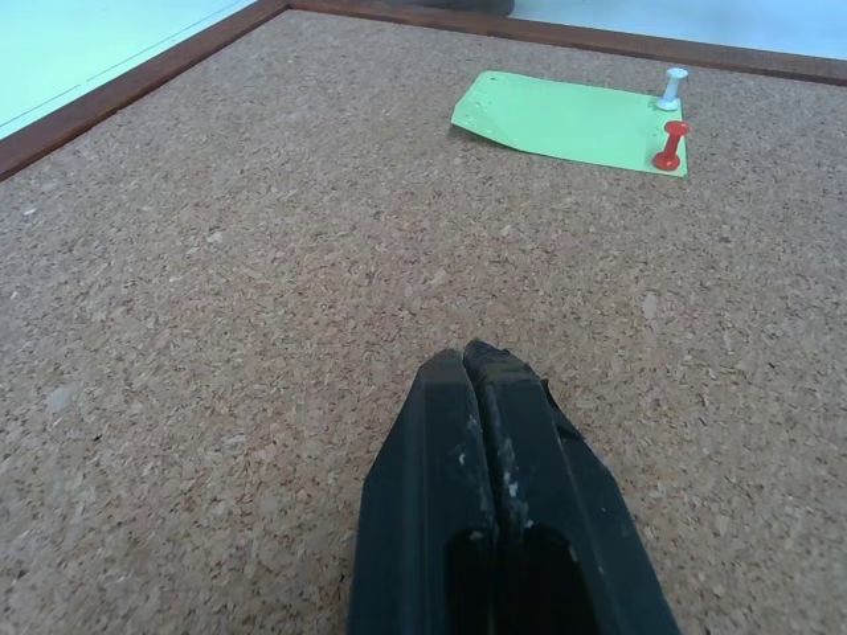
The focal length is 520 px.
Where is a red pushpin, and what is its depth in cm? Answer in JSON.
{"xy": [666, 159], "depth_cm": 15.6}
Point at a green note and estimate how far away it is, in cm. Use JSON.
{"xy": [589, 125], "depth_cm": 17.7}
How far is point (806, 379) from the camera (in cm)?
10.7
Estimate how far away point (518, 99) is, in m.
0.189
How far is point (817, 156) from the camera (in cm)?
16.2
